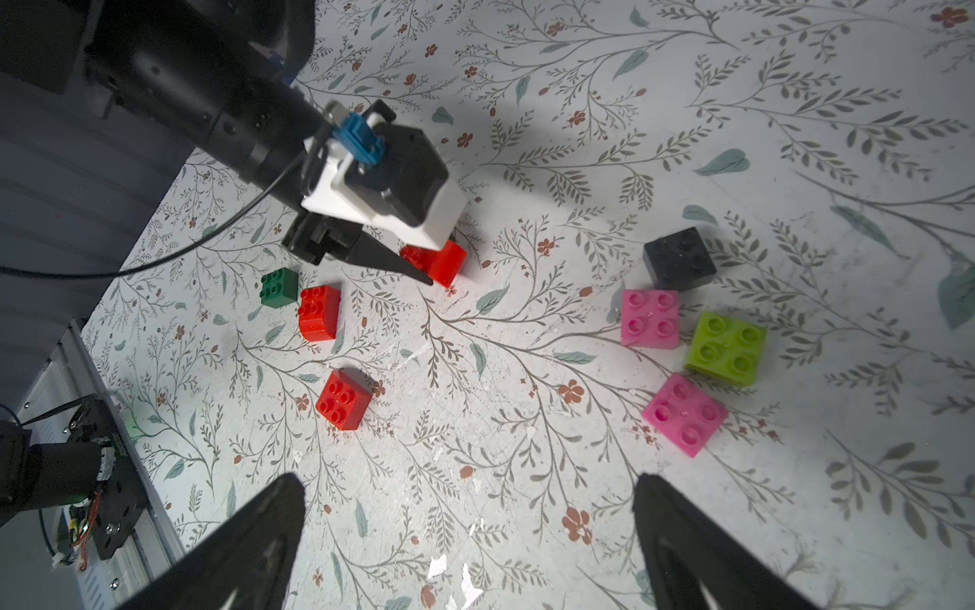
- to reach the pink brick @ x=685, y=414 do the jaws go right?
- Yep.
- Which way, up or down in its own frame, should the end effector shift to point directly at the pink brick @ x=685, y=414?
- Down.
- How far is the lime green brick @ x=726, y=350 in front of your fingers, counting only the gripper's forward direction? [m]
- 0.099 metres.
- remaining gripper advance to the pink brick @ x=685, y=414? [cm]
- 8.3 centimetres.
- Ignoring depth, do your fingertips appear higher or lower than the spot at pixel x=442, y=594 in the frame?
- Higher.
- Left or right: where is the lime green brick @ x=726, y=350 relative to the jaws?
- Right.
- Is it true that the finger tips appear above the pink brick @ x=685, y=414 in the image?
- Nope.
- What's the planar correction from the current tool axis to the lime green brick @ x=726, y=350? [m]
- Right: 0.142 metres, down: 0.022 metres.
